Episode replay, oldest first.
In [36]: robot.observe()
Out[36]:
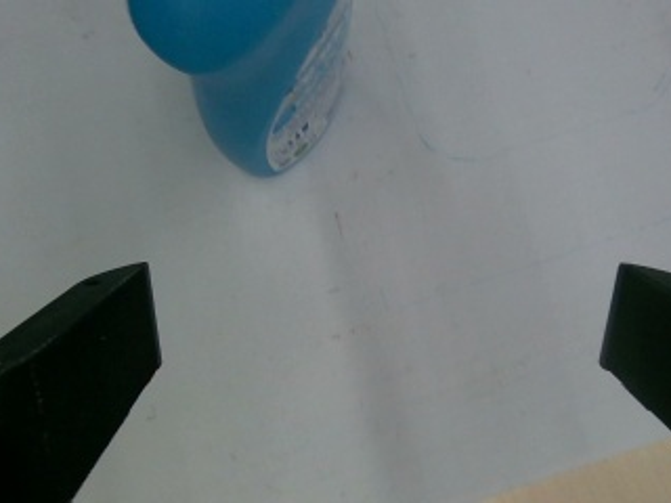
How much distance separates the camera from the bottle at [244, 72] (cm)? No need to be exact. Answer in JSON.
{"value_cm": 15}
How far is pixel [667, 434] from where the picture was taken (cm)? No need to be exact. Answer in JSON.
{"value_cm": 27}
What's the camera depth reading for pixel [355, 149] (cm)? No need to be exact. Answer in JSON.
{"value_cm": 28}
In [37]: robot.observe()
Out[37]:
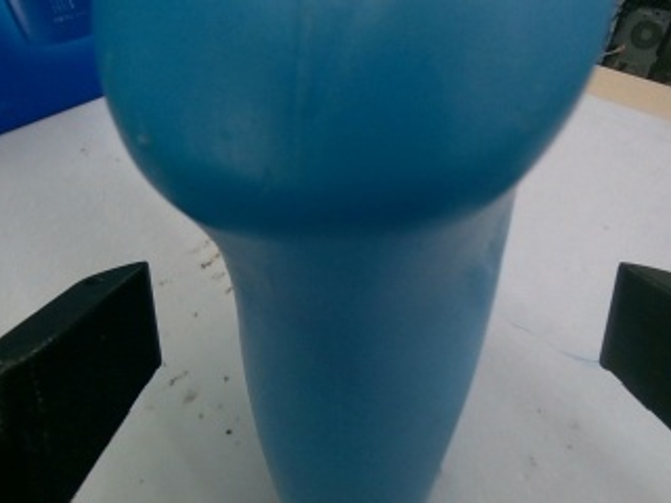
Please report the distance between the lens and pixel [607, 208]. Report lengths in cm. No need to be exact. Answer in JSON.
{"value_cm": 24}
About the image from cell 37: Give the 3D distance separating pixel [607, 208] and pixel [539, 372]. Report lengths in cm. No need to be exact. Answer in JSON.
{"value_cm": 11}
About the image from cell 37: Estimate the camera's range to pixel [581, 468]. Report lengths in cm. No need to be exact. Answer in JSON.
{"value_cm": 15}
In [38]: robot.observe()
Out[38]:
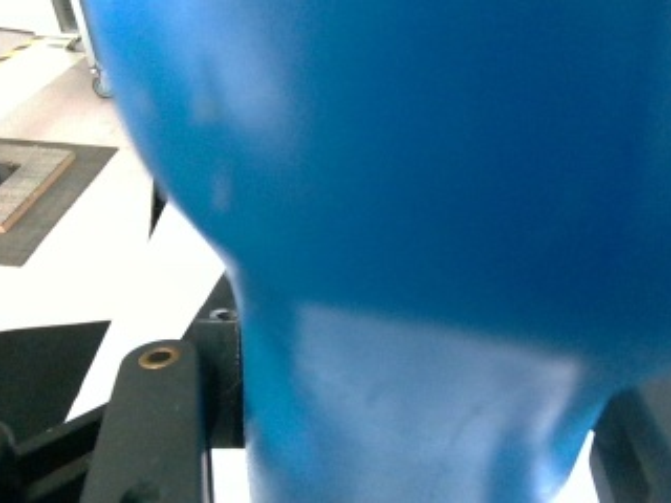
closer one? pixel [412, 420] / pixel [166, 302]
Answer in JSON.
{"value": "pixel [412, 420]"}
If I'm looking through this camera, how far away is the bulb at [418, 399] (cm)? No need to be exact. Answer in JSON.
{"value_cm": 6}
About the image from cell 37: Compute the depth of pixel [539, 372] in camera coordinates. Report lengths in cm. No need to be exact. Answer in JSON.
{"value_cm": 18}
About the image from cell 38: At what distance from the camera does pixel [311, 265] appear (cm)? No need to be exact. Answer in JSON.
{"value_cm": 5}
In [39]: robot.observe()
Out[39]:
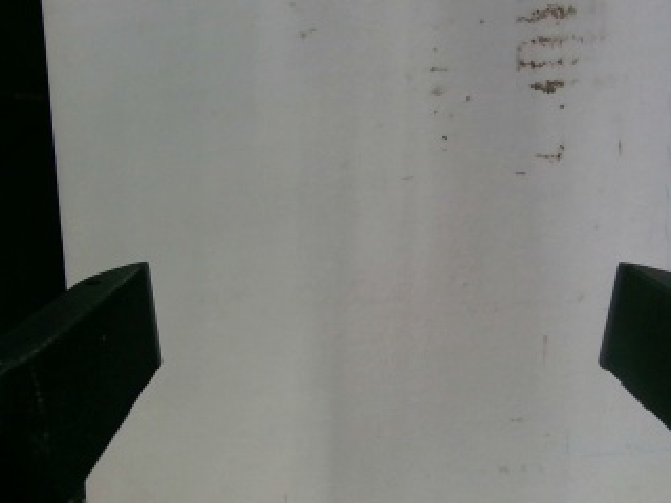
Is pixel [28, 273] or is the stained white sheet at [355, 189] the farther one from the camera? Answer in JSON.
{"value": "pixel [28, 273]"}
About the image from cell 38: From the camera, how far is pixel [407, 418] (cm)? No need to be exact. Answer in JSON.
{"value_cm": 7}
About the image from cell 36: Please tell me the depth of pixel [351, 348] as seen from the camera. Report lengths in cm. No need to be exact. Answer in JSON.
{"value_cm": 27}
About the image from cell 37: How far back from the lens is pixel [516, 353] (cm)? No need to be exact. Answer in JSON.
{"value_cm": 18}
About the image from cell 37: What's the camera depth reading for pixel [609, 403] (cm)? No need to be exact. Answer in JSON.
{"value_cm": 17}
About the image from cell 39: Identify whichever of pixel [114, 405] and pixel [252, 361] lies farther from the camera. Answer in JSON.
{"value": "pixel [252, 361]"}
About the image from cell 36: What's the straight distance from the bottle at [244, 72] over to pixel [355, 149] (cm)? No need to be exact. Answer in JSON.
{"value_cm": 14}
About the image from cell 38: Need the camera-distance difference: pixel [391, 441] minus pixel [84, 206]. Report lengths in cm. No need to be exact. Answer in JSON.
{"value_cm": -135}
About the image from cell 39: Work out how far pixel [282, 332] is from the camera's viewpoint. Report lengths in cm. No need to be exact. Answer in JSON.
{"value_cm": 23}
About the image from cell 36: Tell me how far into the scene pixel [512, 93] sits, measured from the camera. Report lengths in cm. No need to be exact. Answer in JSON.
{"value_cm": 28}
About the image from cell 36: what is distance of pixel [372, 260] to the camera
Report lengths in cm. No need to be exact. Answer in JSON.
{"value_cm": 27}
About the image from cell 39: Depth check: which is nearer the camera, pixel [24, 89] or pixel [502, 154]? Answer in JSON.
{"value": "pixel [502, 154]"}
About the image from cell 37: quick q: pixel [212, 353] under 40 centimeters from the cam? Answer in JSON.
{"value": true}
